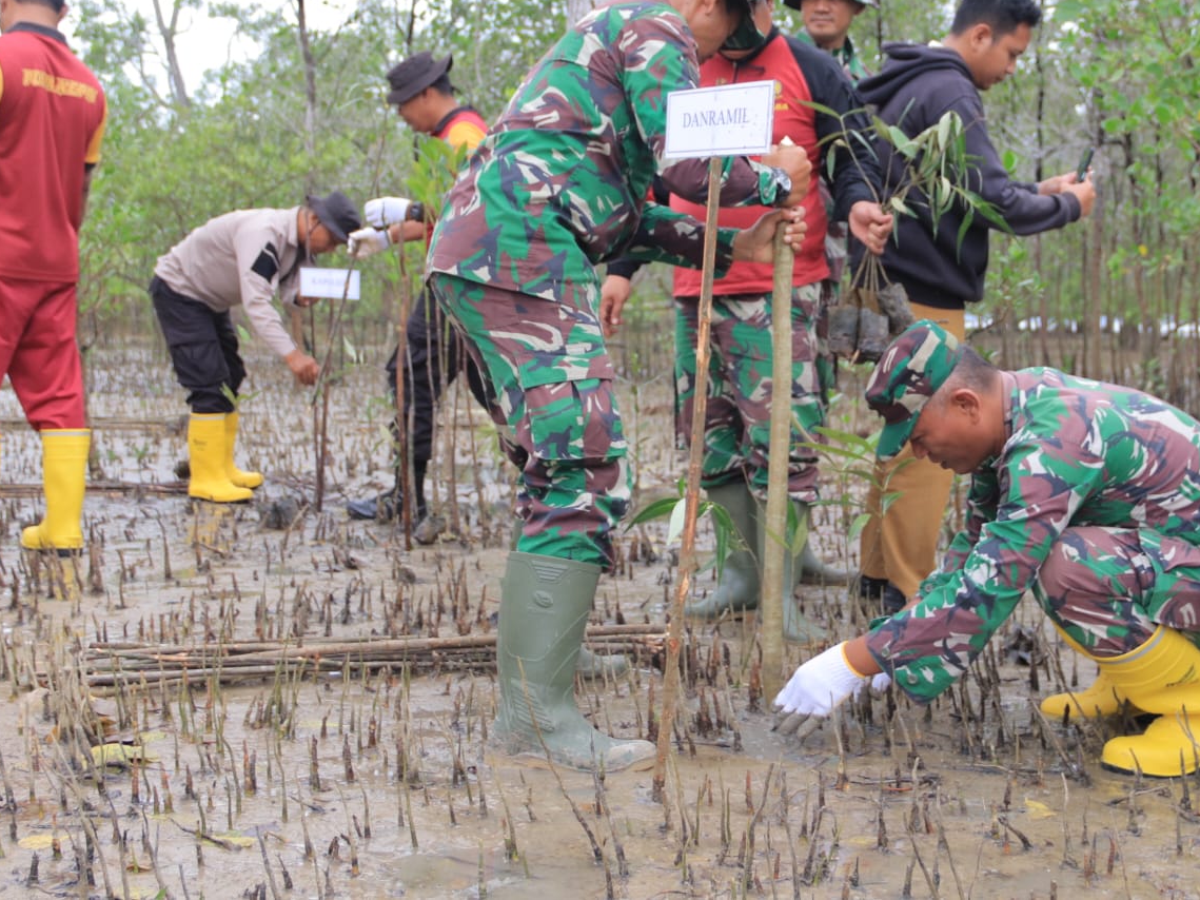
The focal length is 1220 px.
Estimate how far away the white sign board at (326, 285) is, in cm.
509.0
